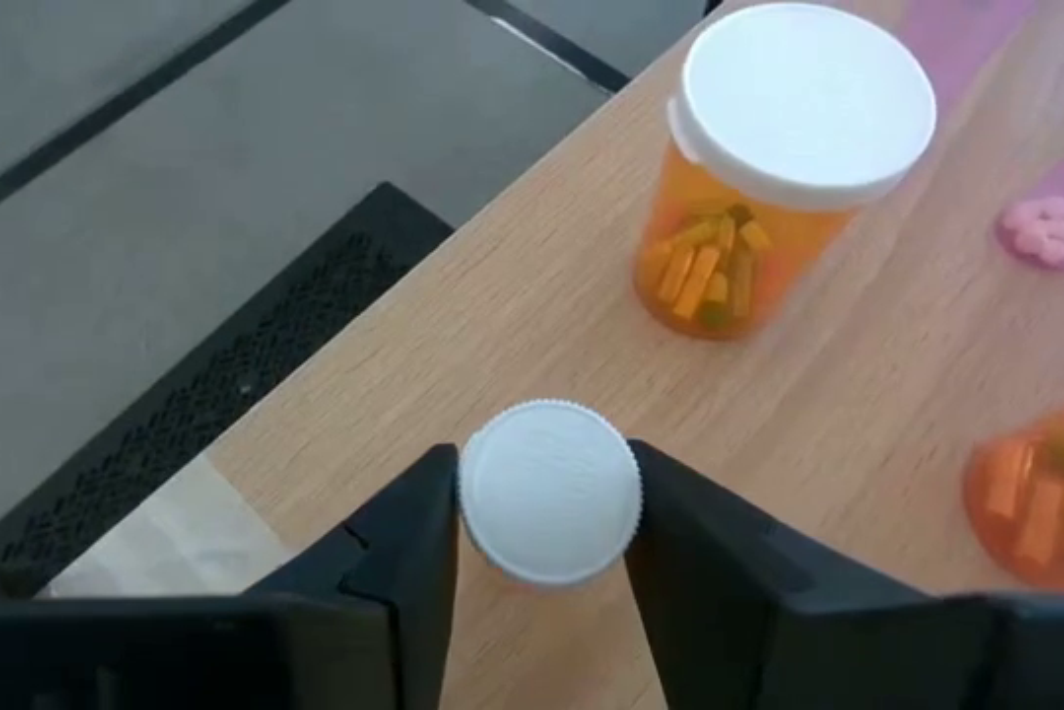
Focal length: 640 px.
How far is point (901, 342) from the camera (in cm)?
16.5
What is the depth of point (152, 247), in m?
1.331
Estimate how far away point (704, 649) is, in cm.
7.3
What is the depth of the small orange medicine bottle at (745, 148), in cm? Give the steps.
True size ≈ 4.0 cm
Edge pixels: (680, 86), (834, 233)
Apparent size = √((834 - 680)² + (233 - 86)²) = 213 px
Depth = focal length · true size / apparent size = 640 · 4.0 / 213 = 12.0 cm
